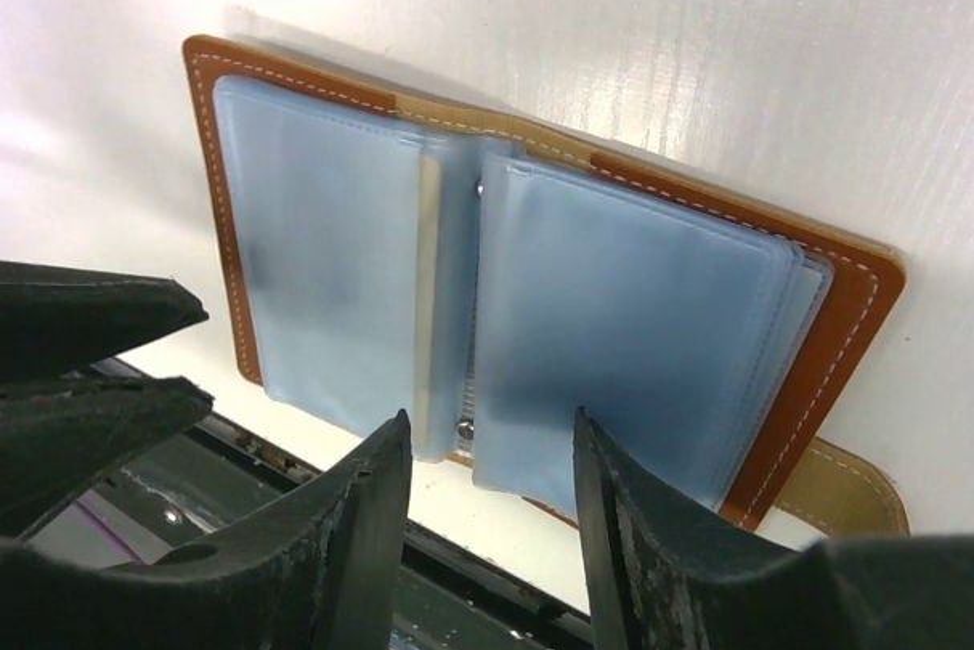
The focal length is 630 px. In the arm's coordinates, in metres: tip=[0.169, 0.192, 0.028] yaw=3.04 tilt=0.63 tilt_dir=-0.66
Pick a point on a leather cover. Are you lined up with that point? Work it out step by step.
Leather cover: pixel (868, 283)
Where the gripper would land, going straight down: (514, 411)
Offset right in the image ≈ 0.066 m
Offset up in the image ≈ 0.048 m
Image right, in the arm's axes = (cos(yaw), sin(yaw)) = (cos(3.04), sin(3.04)) = (-0.995, 0.101)
Image up, in the arm's axes = (-sin(yaw), cos(yaw)) = (-0.101, -0.995)
Move = offset right × image right + offset up × image up = 0.066 × (-0.995, 0.101) + 0.048 × (-0.101, -0.995) = (-0.071, -0.041) m
Goal = tip + move = (0.169, 0.192) + (-0.071, -0.041) = (0.098, 0.151) m
Length of the move = √((-0.071)² + (-0.041)²) = 0.082 m
Lined up (within 0.02 m)? 0.082 ≥ 0.02, so no
